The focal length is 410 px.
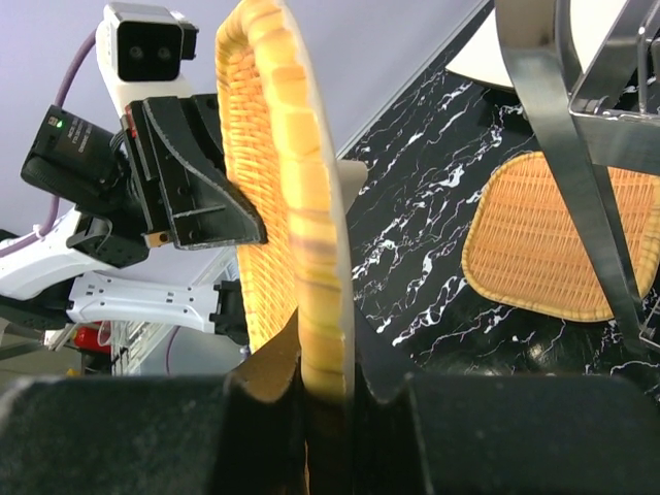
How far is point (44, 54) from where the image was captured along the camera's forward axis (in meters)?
0.585

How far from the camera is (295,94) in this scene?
0.078 m

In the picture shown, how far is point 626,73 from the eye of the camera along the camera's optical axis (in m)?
0.138

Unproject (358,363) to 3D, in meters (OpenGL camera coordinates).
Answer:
(0.005, -0.023, -0.083)

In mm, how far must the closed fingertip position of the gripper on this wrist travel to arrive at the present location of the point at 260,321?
127

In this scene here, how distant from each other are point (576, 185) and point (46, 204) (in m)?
0.821

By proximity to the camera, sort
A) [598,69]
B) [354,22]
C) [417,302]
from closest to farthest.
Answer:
1. [598,69]
2. [417,302]
3. [354,22]

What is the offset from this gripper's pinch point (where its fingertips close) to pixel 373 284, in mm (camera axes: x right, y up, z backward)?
(63, -30, -474)

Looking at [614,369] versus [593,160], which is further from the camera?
[614,369]

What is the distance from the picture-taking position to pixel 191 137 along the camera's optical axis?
256 mm

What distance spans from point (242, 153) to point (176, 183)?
0.068 m

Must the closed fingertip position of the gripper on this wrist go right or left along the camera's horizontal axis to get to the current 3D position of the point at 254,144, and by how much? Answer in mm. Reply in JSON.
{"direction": "left", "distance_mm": 39}

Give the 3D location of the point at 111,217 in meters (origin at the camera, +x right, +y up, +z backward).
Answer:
(-0.195, 0.031, -0.352)

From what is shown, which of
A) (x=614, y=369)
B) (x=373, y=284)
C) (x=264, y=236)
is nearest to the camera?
(x=264, y=236)

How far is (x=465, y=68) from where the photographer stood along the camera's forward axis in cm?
58.8

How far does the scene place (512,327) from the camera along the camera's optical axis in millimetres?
469

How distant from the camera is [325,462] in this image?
0.275ft

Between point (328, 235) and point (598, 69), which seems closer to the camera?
point (328, 235)

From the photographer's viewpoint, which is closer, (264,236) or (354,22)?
(264,236)

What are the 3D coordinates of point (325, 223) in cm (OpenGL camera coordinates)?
(-0.2, 0.5, -7.4)

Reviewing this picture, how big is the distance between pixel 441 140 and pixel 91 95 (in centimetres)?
56.5

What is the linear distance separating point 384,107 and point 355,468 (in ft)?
2.528

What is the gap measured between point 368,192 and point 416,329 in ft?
0.881

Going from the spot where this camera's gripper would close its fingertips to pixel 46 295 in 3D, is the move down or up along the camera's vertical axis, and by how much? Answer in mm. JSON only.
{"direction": "down", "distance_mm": 36}

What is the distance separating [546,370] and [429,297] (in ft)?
0.556

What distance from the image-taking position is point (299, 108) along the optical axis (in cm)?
7.7

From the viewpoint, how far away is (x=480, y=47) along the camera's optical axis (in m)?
0.589
